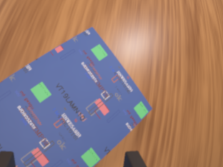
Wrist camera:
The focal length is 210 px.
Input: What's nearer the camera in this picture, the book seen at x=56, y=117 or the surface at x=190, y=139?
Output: book seen at x=56, y=117
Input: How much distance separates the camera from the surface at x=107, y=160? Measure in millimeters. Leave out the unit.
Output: 220
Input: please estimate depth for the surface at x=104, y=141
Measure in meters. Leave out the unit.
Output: 0.210
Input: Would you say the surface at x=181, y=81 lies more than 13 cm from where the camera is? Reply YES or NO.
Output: YES.
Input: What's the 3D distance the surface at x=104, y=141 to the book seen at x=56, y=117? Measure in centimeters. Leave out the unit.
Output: 5.5
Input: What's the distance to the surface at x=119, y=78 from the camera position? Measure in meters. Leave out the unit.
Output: 0.240
